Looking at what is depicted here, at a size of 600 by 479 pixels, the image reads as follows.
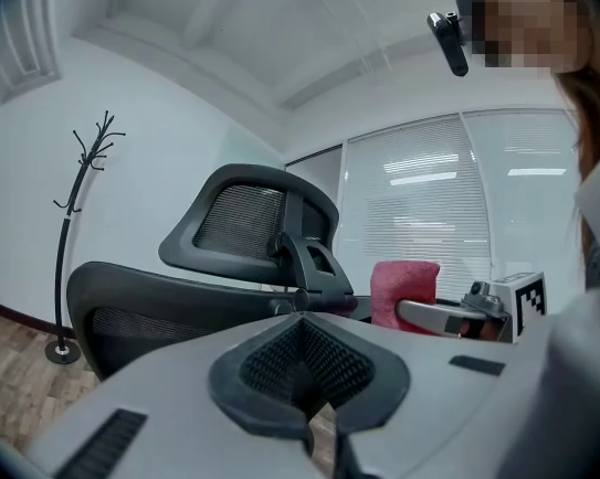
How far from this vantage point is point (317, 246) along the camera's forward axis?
0.218m

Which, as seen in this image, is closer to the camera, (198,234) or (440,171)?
(198,234)

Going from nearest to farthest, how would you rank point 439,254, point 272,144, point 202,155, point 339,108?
point 439,254 → point 202,155 → point 339,108 → point 272,144

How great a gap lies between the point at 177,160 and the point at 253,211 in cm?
155.2

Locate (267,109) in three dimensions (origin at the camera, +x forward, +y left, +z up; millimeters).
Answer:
(2062, 483, 1943)

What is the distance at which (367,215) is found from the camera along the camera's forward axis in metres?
1.282

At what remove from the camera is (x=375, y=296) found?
0.203 m

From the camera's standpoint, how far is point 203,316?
0.134 m

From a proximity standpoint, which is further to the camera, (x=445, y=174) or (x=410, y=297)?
(x=445, y=174)

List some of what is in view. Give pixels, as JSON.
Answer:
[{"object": "black coat stand", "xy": [62, 243]}]

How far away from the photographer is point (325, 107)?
6.220 feet

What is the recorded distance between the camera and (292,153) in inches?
81.93

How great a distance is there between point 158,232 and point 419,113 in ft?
8.274

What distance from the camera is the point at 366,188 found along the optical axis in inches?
52.34

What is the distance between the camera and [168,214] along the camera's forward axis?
1.205 meters

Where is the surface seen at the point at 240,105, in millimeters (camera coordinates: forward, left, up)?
(1707, 778, 1731)

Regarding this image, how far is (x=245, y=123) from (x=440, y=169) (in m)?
2.149

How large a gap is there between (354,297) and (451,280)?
1.096m
